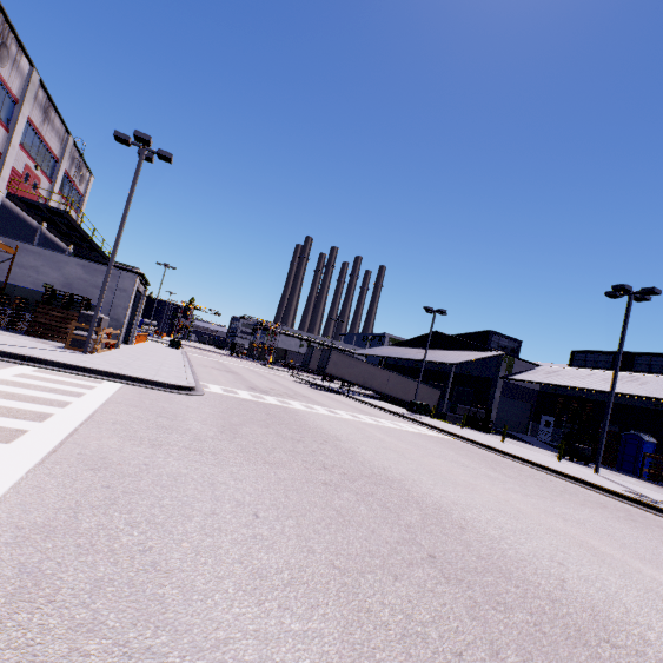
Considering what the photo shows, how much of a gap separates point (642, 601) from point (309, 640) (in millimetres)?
5338

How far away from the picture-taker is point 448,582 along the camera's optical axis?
4369mm

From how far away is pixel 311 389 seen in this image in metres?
36.5

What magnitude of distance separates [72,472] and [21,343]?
13.7 metres

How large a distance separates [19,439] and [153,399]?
584 cm

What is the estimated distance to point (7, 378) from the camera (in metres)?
9.60

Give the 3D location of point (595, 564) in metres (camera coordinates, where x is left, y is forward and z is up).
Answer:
(-4.52, 6.19, -4.01)

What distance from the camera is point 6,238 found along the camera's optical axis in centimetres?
2247

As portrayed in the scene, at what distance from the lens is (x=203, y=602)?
10.0 ft

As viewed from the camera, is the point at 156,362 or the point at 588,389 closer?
the point at 156,362

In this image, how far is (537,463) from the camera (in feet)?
56.5

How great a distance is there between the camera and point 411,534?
18.4 ft

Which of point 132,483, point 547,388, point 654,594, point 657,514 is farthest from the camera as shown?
point 547,388

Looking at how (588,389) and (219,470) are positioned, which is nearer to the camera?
(219,470)

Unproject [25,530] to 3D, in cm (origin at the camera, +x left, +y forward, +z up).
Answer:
(286, 348, -188)

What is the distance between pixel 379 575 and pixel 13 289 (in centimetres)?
2719

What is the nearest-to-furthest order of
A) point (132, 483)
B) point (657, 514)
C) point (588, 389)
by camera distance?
point (132, 483)
point (657, 514)
point (588, 389)

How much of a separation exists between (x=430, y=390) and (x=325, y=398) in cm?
2038

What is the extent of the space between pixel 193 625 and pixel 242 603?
18.9 inches

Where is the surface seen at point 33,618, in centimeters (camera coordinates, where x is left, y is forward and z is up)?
(203, 251, -197)

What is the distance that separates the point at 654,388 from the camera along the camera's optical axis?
90.4 ft

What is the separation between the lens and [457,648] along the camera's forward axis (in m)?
3.21

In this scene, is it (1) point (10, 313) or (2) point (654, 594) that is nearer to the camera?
(2) point (654, 594)
